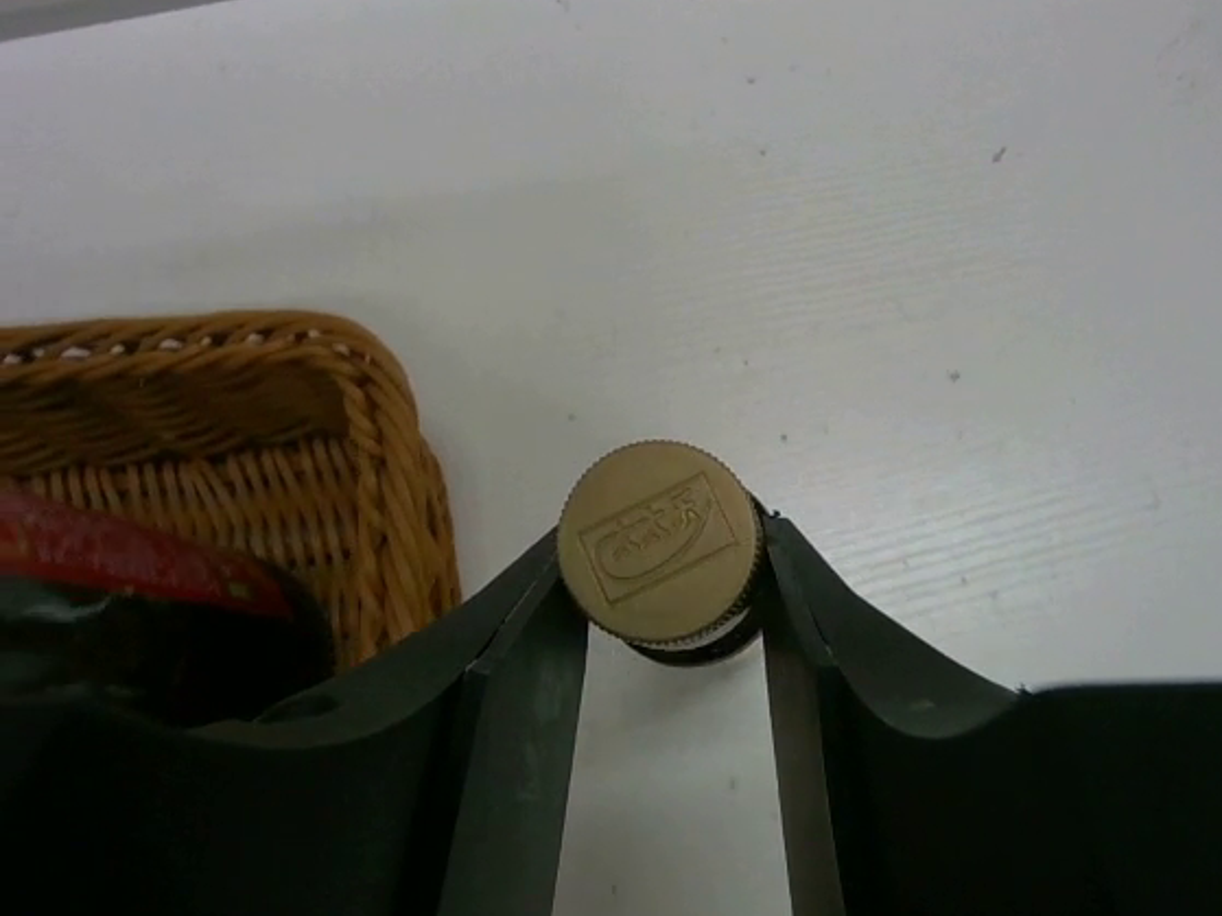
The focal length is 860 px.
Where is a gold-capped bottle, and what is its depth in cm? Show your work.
Pixel: (659, 530)
Endpoints: (558, 541), (760, 559)
Size in the image = sqrt((760 - 558)^2 + (559 - 541)^2) = 203 px
Real size ≈ 2.7 cm
Distance from the camera = focal length * real size / size in the image = 860 * 2.7 / 203 = 11.4 cm
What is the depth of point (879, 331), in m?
0.293
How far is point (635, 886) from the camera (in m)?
0.241
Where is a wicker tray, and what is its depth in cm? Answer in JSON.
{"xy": [263, 414], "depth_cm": 25.8}
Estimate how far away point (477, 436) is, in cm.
28.4
